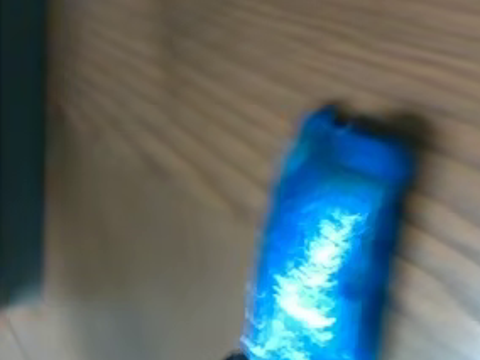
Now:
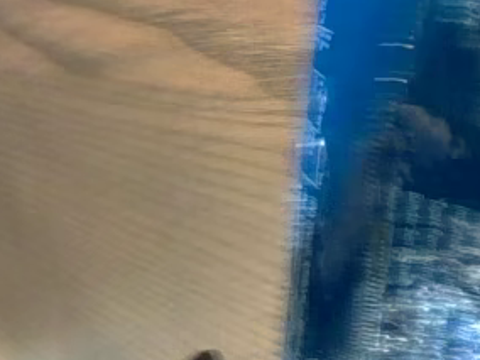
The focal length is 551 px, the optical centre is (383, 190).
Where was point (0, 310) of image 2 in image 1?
[79, 279]
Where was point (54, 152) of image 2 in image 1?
[133, 203]
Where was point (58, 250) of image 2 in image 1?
[123, 255]
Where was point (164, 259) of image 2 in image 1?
[178, 276]
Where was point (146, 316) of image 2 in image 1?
[163, 304]
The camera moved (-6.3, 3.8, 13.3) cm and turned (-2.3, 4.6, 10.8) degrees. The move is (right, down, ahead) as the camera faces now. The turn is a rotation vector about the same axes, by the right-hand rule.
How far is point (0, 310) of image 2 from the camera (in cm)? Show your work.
Same point in image 1: (79, 279)
Lens distortion: too large to triangulate
Estimated depth ~ 24.9 cm
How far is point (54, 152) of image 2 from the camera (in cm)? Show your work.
Same point in image 1: (133, 203)
Lens distortion: small
With the camera's turn undone = (133, 203) rotated by (2.3, -4.6, -10.8) degrees = (83, 234)
Shift in y = 234 - 152 = 82 px
Pixels from centre = 234 - 190 = 44 px
Depth = (focal length * move down - pixels from centre * move ahead) / shift = (551 * 3.8 - 44 * 13.3) / 82 = (2093.8 - 585.2) / 82 = 1508.6 / 82 = 18.4 cm
